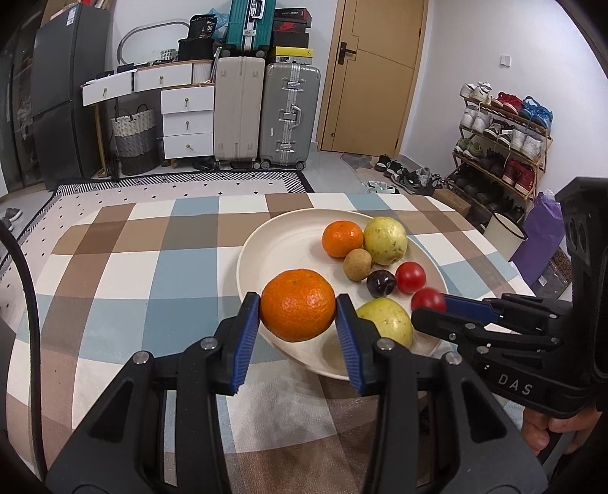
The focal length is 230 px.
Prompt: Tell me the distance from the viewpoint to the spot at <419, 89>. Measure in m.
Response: Approximately 2.326 m

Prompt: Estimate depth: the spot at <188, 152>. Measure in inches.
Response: Approximately 73.8 in

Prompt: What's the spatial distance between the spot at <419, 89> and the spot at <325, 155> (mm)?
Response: Approximately 1657 mm

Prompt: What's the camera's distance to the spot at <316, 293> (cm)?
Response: Approximately 11.2 cm

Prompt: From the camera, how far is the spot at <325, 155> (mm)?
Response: Approximately 2606 mm

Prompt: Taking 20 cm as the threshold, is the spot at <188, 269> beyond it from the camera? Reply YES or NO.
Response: YES

